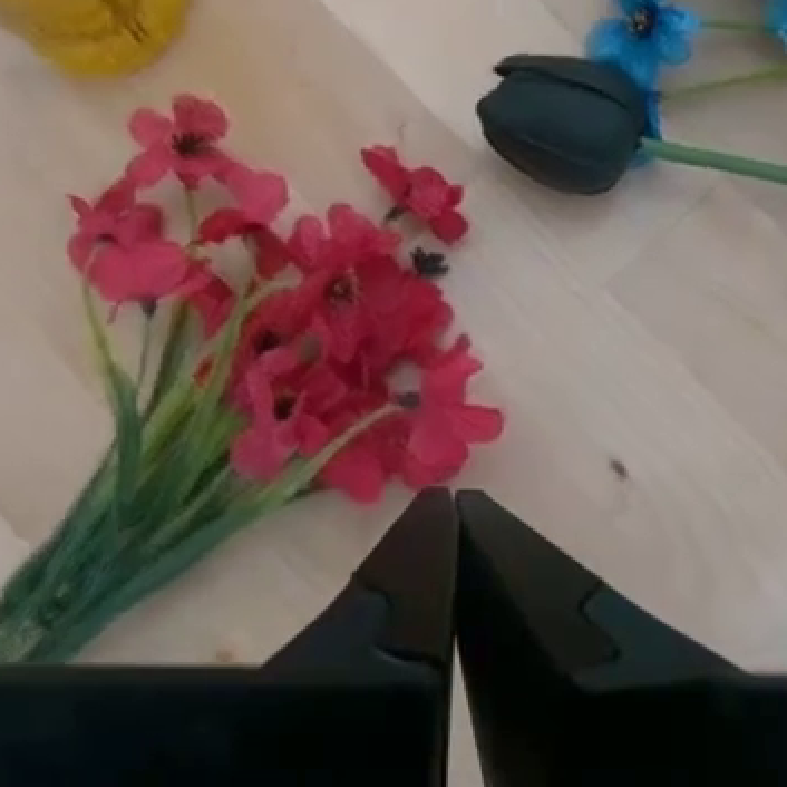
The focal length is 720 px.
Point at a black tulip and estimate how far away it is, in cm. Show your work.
Position in the image: (560, 110)
Opposite edges: (497, 85), (632, 153)
Size in the image = sqrt((632 - 497)**2 + (153 - 85)**2) = 151 px
Real size ~ 4.1 cm
Depth = focal length * real size / size in the image = 720 * 4.1 / 151 = 19.5 cm
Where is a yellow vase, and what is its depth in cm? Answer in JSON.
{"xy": [101, 27], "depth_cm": 21.9}
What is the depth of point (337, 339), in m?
0.188
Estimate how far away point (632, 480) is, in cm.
20.9
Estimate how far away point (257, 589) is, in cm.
22.3
